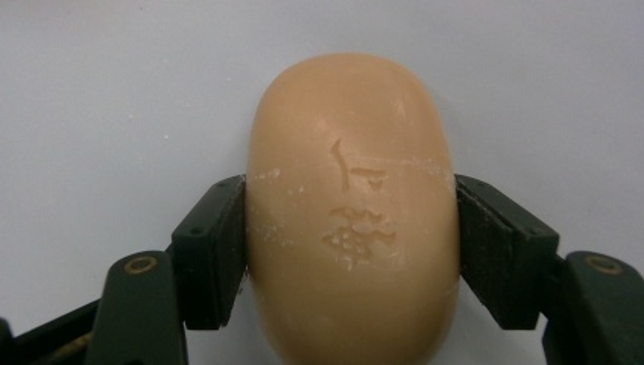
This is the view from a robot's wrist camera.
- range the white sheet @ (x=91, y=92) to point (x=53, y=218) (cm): 4.3
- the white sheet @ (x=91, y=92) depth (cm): 11.1
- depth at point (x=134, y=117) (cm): 11.0
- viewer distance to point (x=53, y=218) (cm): 10.4
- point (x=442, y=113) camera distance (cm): 10.8
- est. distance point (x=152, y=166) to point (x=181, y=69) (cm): 3.5
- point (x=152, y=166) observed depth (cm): 10.7
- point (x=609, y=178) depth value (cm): 10.3
